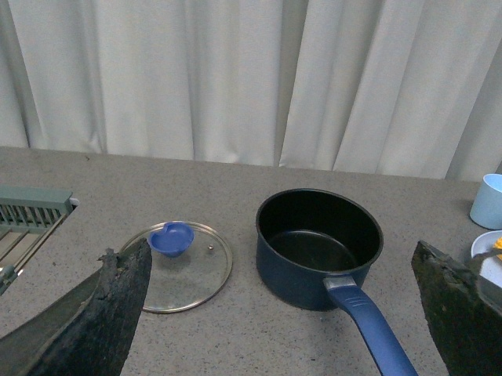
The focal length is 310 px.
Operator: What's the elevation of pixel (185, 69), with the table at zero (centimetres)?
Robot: Around 20.4 centimetres.
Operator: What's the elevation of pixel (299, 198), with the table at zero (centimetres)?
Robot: Around 7.3 centimetres.
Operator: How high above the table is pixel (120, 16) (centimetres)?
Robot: Around 29.0 centimetres.
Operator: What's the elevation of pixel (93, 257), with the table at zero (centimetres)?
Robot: Around 0.0 centimetres.
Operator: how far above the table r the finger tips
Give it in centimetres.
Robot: Around 27.6 centimetres.
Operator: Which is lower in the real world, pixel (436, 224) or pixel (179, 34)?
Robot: Pixel (436, 224).
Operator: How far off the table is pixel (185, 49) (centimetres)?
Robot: Around 24.0 centimetres.
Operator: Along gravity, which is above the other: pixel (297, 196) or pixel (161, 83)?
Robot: Pixel (161, 83).
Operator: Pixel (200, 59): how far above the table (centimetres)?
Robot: Around 22.2 centimetres.
